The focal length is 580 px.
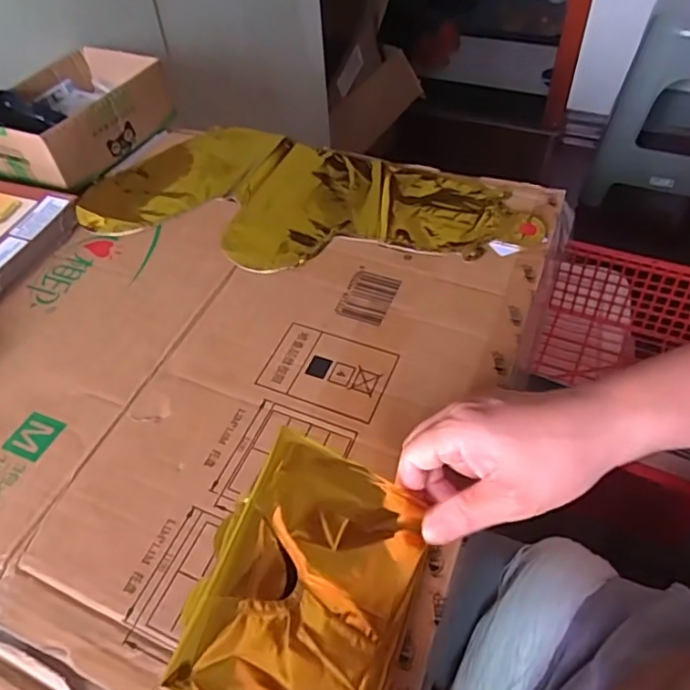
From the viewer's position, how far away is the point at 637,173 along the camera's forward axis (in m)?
1.827

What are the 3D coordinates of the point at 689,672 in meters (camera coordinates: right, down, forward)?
(0.193, 0.183, 0.341)

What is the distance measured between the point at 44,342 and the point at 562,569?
478 mm

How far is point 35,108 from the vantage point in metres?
0.623

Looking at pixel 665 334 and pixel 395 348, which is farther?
pixel 665 334

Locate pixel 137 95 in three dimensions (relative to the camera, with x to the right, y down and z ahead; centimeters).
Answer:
(-22.9, -27.4, 62.5)

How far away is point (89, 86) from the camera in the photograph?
715mm

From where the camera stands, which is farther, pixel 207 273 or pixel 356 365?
pixel 207 273

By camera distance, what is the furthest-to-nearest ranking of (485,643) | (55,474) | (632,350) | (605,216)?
(605,216)
(632,350)
(485,643)
(55,474)

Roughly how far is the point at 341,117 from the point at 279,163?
4.612 feet

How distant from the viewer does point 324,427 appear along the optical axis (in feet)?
1.336

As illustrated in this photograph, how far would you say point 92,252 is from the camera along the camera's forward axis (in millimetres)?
547

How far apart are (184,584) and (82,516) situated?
0.084 metres

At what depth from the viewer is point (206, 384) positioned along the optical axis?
43.2 centimetres

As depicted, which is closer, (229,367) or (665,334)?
(229,367)

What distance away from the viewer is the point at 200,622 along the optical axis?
26.4cm

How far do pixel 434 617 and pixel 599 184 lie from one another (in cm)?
181.9

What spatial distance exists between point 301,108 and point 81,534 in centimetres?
147.2

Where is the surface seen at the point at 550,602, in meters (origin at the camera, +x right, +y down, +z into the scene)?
(0.169, 0.213, 0.495)

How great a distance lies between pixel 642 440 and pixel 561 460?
0.045 meters

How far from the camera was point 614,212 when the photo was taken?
192.3 cm

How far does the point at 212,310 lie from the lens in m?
0.478

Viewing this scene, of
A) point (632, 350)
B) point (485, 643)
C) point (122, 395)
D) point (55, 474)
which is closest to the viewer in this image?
point (55, 474)
